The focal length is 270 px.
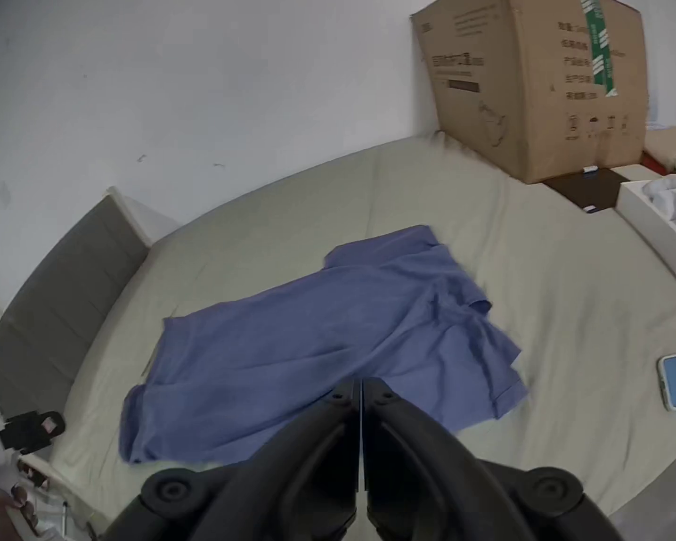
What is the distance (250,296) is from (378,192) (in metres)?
0.407

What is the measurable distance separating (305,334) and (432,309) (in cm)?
19.5

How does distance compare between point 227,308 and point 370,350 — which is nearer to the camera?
point 370,350

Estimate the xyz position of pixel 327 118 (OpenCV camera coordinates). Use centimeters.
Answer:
(-4.9, -58.9, 93.7)

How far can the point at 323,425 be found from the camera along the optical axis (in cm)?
7.5

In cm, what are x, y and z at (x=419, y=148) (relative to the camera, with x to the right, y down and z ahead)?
(27.7, -42.6, 84.0)

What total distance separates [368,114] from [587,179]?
80.0 centimetres

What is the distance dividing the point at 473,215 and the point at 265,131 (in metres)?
0.857

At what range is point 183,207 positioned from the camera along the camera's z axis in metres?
1.126

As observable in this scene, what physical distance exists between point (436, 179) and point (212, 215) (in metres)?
0.911

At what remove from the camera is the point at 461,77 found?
1.953 ft

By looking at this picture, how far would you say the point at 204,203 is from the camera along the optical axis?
1127mm

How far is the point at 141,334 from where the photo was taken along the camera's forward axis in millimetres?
596

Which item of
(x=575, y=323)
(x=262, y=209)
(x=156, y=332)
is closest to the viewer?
(x=575, y=323)

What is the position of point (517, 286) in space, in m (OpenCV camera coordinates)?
(0.259, 0.024, 0.330)

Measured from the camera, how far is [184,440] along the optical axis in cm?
32.0

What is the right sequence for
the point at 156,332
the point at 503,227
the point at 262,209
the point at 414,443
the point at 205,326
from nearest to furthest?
the point at 414,443 < the point at 503,227 < the point at 205,326 < the point at 156,332 < the point at 262,209

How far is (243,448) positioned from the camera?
0.287 meters

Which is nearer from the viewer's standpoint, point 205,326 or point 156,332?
point 205,326

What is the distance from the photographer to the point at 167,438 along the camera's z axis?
0.332 m

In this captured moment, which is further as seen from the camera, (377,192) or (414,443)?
(377,192)

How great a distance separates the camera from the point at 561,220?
38.5 cm

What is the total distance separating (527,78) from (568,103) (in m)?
0.133
